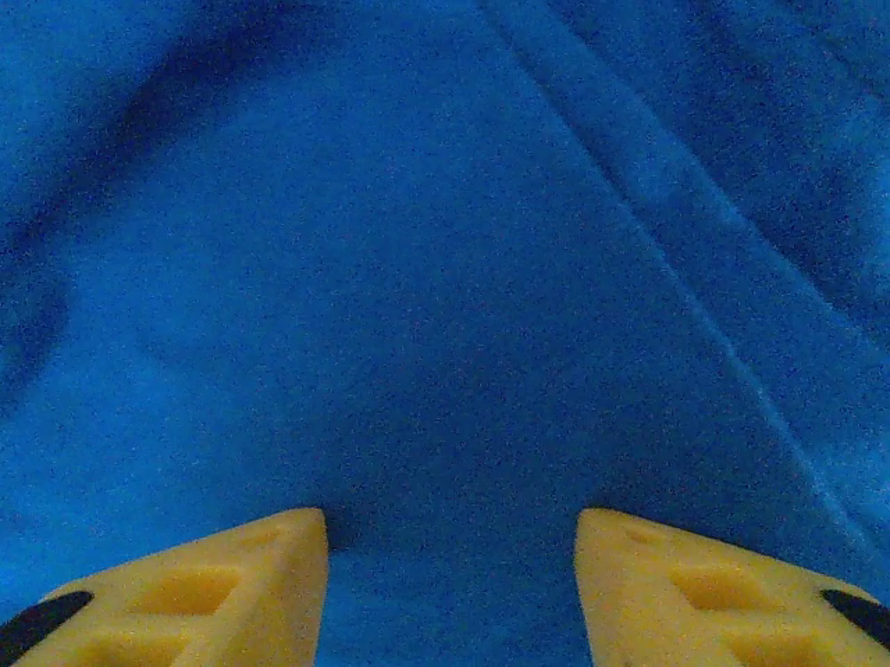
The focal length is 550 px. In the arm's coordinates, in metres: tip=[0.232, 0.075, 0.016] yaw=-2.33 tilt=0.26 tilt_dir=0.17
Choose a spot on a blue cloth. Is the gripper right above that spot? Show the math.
Blue cloth: pixel (455, 274)
Spot straight below the gripper: (453, 531)
Offset right in the picture ≈ 0.000 m
Offset up in the picture ≈ 0.045 m
Picture right, in the arm's axes = (cos(yaw), sin(yaw)) = (cos(-2.33), sin(-2.33)) = (-0.688, -0.725)
Picture up, in the arm's axes = (-sin(yaw), cos(yaw)) = (0.725, -0.688)
Move = offset right × picture right + offset up × picture up = 0.000 × (-0.688, -0.725) + 0.045 × (0.725, -0.688) = (0.033, -0.031) m
Target = tip + move = (0.232, 0.075) + (0.033, -0.031) = (0.265, 0.044) m
Length of the move = √(0.033² + (-0.031)²) = 0.045 m
Lined up (within 0.02 m)? 0.045 ≥ 0.02, so no
